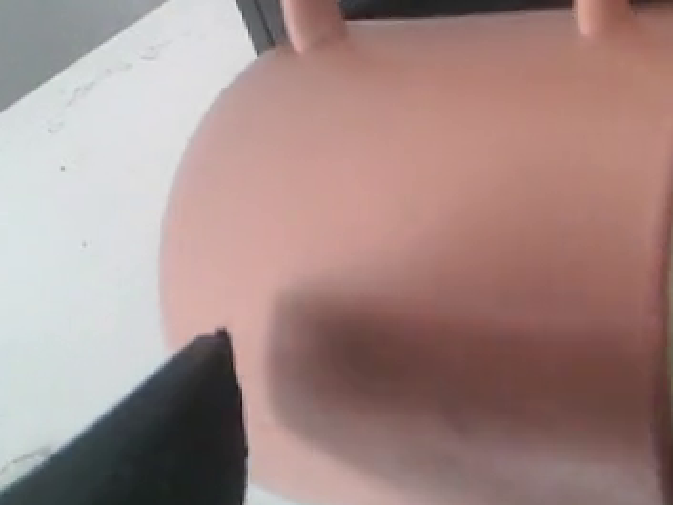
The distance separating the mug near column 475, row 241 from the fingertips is 0.022 meters.
